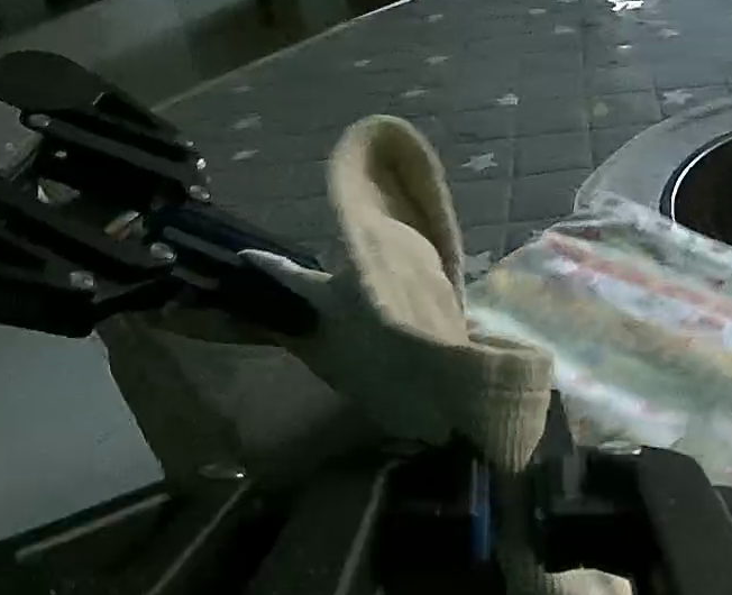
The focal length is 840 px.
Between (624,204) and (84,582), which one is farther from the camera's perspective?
(624,204)

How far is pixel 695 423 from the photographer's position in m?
0.32

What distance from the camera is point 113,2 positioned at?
4.32 m

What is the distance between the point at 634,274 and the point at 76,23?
14.350 feet

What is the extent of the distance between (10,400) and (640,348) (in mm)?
355

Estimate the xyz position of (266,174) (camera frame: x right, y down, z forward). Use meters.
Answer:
(-0.075, -0.090, 0.615)

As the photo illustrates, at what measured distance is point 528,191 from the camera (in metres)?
0.52

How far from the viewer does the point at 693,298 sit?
37.5 centimetres

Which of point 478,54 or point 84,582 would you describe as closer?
point 84,582

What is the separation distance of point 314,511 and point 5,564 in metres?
0.03

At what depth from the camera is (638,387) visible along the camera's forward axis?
337 millimetres

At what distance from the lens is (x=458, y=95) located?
656 mm

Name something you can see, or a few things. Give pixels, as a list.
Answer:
- cream garment (429,308)

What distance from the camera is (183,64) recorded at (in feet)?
10.23

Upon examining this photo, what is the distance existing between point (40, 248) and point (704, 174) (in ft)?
1.32

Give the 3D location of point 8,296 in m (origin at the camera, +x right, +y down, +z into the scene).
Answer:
(-0.103, 0.002, 0.223)

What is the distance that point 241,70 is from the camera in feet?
2.65

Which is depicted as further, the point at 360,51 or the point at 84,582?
the point at 360,51
